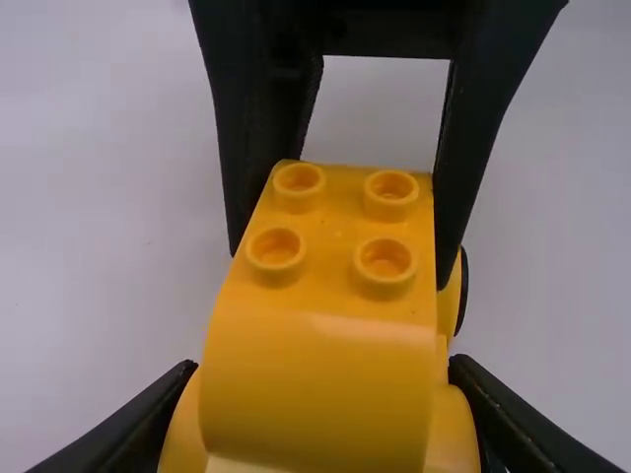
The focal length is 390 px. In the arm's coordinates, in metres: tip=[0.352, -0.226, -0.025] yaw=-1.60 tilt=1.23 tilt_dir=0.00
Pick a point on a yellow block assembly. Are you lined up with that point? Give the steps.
Yellow block assembly: at (315, 389)
Where the gripper would land if lowered vertically: (325, 379)
Error right in the image ~ 0.002 m
Error up in the image ~ -0.019 m
Image right, in the arm's axes = (cos(yaw), sin(yaw)) = (cos(-1.60), sin(-1.60)) = (-0.029, -1.000)
Image up, in the arm's axes = (-sin(yaw), cos(yaw)) = (1.000, -0.029)
Move = error right * image right + error up * image up = 0.002 * (-0.029, -1.000) + (-0.019) * (1.000, -0.029) = (-0.019, -0.001) m
New position = tip + move = (0.352, -0.226) + (-0.019, -0.001) = (0.333, -0.227) m
Length of the move = sqrt((-0.019)**2 + (-0.001)**2) = 0.019 m
Lined up (within 0.02 m)? 0.019 < 0.02, so yes
